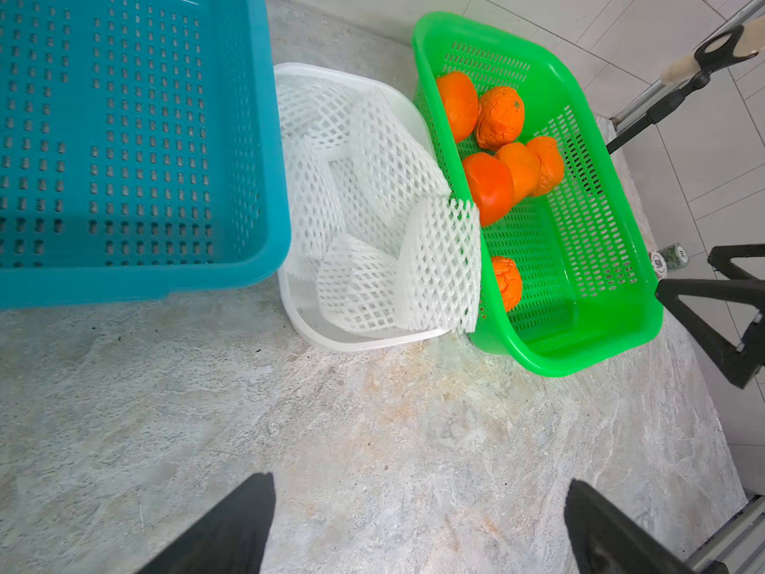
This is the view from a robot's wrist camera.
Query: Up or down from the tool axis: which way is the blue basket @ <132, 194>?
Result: Up
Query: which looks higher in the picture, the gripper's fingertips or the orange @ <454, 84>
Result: The orange @ <454, 84>
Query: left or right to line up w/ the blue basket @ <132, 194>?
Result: Left
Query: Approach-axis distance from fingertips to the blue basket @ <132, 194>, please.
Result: About 195 mm
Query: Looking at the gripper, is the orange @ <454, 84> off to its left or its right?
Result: Right
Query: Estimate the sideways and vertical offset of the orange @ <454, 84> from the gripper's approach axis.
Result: Right: 35 mm, then up: 129 mm
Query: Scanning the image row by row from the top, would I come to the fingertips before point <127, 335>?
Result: No
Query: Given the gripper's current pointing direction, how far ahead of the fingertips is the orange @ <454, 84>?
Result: About 365 mm
